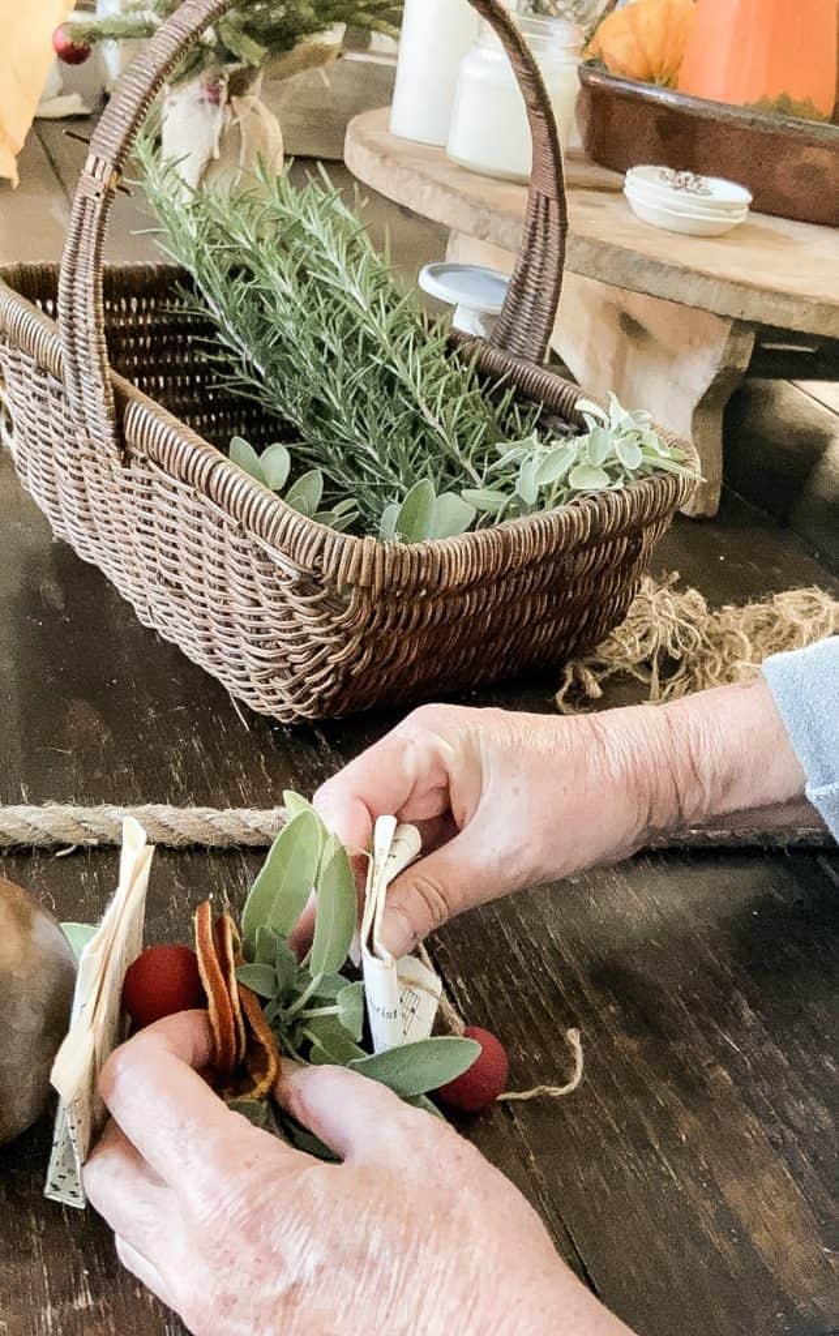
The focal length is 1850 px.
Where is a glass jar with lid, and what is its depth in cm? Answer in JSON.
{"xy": [503, 99], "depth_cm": 134.0}
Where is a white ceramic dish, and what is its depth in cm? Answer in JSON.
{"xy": [683, 188], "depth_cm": 133.0}
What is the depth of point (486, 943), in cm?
90.0
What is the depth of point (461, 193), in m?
1.335
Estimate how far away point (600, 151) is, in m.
1.503
